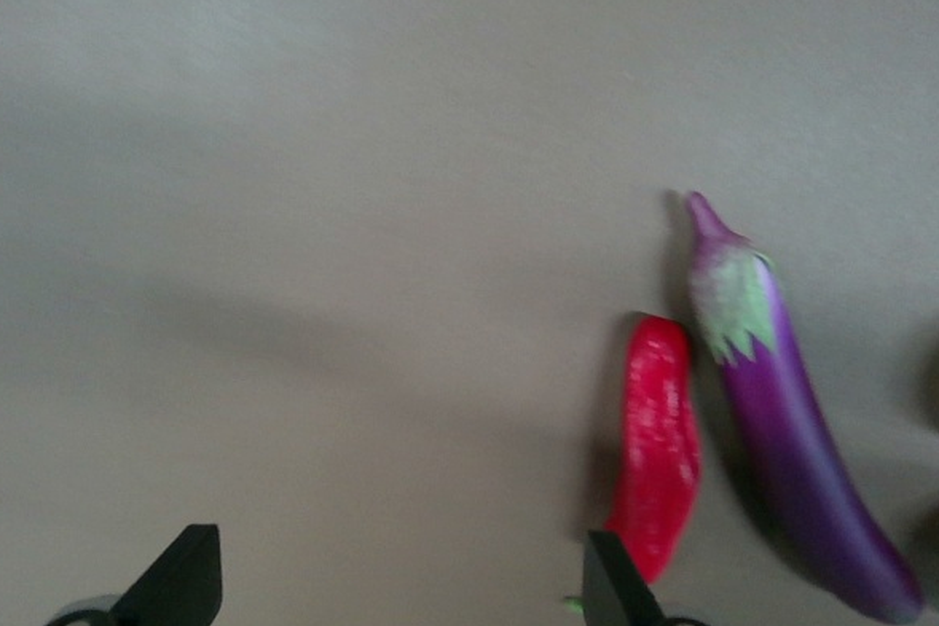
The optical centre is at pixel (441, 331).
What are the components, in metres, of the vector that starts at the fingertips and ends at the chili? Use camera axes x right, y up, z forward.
(0.112, 0.008, 0.127)
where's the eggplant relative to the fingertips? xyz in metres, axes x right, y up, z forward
(0.174, 0.013, 0.120)
